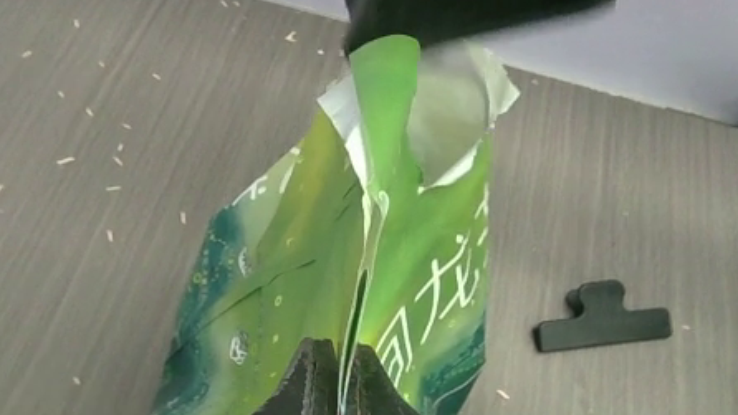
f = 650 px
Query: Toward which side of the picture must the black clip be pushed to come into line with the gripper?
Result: left
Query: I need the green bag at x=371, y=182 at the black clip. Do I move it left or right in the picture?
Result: right
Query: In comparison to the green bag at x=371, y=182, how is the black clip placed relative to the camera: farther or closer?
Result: farther
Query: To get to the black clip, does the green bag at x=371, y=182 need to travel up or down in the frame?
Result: down
